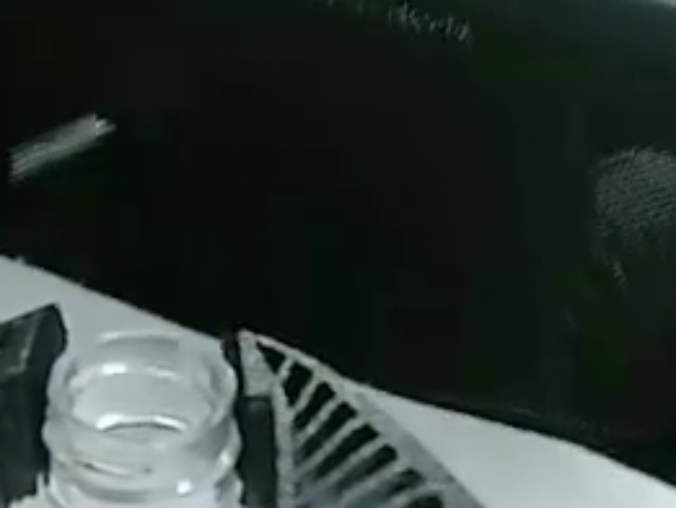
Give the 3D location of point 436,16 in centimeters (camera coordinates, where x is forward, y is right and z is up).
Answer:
(54.3, 4.5, 11.0)

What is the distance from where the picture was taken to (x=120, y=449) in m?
0.129

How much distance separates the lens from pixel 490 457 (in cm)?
46.7

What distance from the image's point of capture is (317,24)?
573 mm

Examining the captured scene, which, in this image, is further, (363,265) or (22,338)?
(363,265)

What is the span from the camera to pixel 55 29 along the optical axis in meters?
0.632

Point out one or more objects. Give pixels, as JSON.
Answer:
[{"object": "uncapped clear bottle", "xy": [143, 457]}]

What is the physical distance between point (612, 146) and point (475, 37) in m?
0.082

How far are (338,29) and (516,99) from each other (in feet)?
0.301

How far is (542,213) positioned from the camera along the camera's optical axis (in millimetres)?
593

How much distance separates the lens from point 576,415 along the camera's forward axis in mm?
660

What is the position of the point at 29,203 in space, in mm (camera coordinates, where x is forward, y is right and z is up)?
(715, -193, 31)

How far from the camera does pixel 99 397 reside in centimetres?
13.7

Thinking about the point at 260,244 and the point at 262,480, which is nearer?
the point at 262,480

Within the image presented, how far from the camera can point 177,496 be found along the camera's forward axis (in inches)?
5.24

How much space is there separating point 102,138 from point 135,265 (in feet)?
0.286

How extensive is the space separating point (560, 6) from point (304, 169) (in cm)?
17.6
